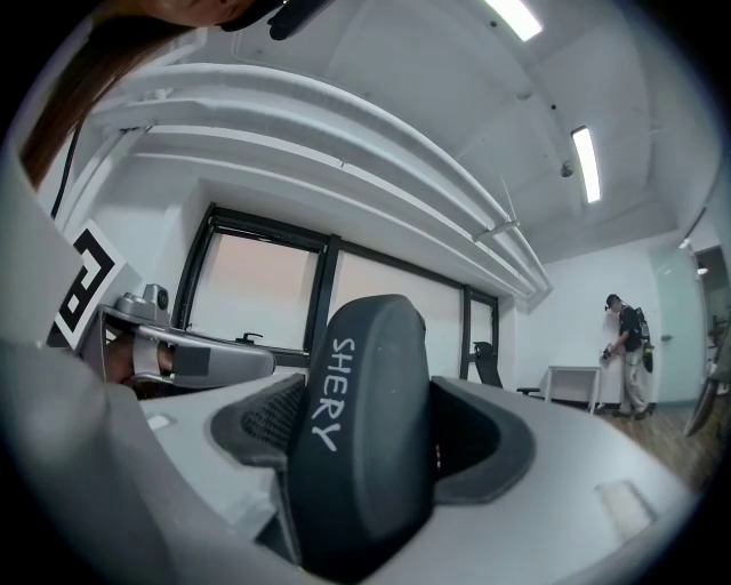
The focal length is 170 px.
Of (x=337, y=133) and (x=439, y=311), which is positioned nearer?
(x=337, y=133)

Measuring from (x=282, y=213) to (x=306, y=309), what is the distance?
0.677 metres

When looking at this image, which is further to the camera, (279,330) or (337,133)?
(279,330)

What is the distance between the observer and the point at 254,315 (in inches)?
39.76

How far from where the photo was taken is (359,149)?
0.747 metres

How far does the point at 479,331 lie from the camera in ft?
7.015

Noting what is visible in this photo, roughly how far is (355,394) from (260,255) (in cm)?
128.3

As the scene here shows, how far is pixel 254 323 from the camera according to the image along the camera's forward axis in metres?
1.004

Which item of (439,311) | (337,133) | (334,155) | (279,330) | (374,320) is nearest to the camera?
(374,320)

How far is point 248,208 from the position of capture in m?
0.960

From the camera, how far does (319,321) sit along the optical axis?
1098 millimetres

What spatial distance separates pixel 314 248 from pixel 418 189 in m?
0.810

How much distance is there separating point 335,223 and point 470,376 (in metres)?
2.320

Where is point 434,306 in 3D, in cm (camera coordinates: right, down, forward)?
(72.9, 15.0, 178.5)

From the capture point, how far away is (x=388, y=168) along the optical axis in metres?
0.853

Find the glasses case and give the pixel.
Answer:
[363, 425]

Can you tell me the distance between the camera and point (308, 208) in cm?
98.2

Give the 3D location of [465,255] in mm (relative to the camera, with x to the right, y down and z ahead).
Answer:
(1016, -388, 1620)
